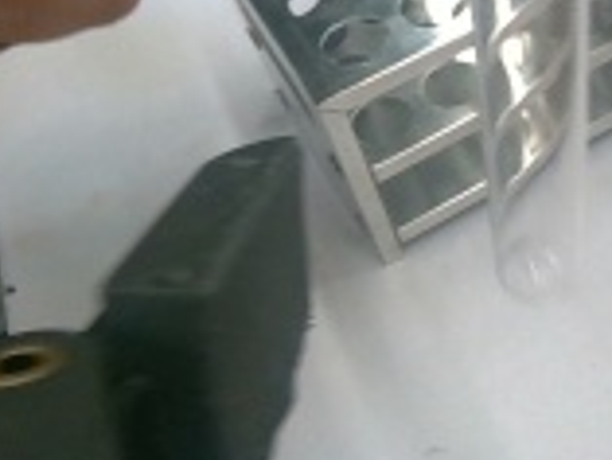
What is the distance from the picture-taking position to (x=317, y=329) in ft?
0.861

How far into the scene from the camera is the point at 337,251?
0.277m

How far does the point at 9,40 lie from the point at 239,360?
0.110 m

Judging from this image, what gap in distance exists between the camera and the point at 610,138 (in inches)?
10.59

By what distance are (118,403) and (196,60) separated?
11.59 inches

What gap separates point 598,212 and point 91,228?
176mm

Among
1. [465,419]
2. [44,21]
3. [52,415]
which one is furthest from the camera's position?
[465,419]

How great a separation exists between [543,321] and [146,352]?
0.180m

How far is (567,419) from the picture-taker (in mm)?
219

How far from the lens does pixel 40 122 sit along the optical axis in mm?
365

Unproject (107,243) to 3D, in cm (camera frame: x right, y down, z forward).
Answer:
(-6.6, 0.4, 31.2)

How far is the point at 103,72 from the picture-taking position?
1.225ft

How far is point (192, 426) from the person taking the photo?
0.079m

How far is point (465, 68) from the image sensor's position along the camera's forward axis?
0.244m

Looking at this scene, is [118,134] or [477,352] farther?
[118,134]

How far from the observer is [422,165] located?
253 millimetres

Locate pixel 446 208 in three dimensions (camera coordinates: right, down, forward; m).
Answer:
(0.044, -0.007, 0.261)

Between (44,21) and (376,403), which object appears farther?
(376,403)

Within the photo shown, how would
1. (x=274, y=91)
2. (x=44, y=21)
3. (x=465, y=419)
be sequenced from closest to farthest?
(x=44, y=21) → (x=465, y=419) → (x=274, y=91)

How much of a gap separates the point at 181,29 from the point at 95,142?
65 millimetres

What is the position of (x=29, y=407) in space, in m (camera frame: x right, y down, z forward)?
(-0.021, 0.014, 0.072)

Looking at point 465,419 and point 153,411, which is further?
point 465,419
